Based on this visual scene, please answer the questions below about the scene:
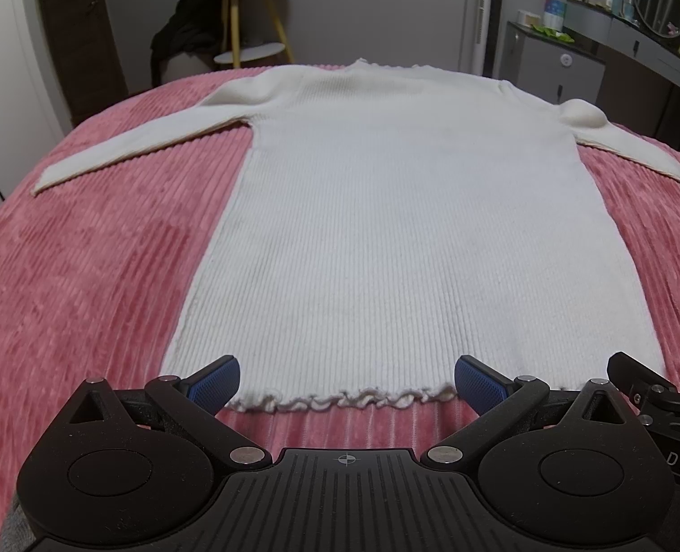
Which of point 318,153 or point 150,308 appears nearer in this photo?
point 150,308

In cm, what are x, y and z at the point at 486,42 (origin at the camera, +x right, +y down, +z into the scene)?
(66.0, -106.3, 114.7)

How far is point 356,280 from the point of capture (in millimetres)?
235

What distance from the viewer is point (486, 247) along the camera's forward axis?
246 mm

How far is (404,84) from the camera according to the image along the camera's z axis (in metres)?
0.427

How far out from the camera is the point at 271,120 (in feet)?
1.268

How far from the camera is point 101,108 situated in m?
2.044

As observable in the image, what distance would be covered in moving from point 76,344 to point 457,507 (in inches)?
11.42

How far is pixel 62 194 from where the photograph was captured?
1.146ft

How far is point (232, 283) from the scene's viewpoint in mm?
239

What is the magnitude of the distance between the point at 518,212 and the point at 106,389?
1.021 feet

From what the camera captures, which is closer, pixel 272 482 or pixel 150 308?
pixel 272 482

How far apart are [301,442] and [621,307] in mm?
262

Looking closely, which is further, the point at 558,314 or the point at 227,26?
the point at 227,26

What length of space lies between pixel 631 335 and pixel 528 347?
108 millimetres

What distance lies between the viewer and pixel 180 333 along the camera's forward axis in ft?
0.694

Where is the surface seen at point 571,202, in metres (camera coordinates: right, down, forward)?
(0.235, -0.075, 0.277)

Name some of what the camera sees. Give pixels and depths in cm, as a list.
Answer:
- white sweater (408, 232): 26.1 cm
- pink bed (98, 259): 26.9 cm
